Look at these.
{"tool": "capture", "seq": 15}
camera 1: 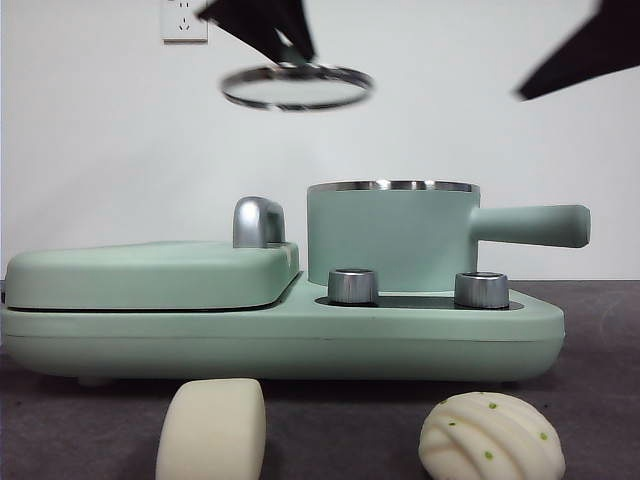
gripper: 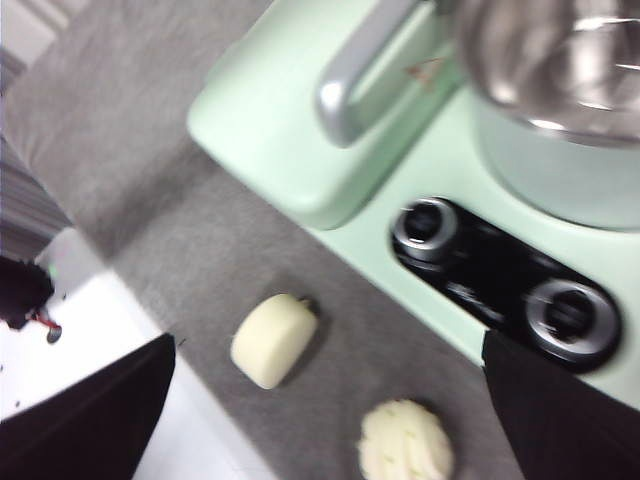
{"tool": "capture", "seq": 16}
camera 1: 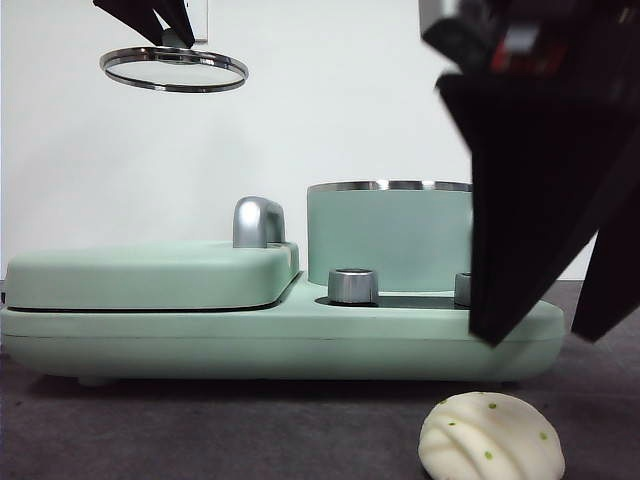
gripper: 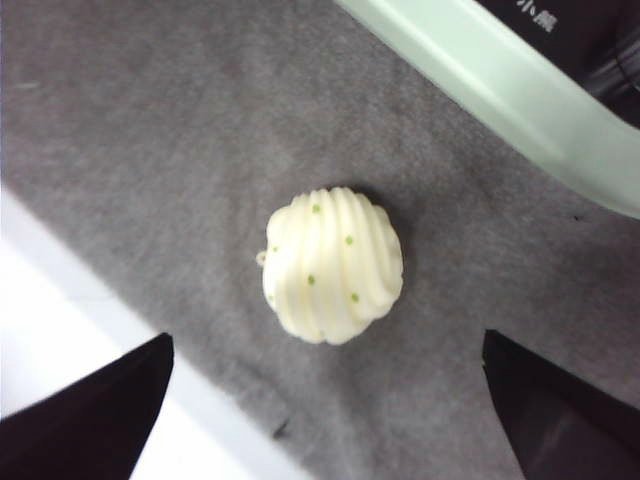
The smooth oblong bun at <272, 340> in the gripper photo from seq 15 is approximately 2.5 inches in width.
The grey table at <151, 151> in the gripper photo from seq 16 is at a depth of 7.7 inches.
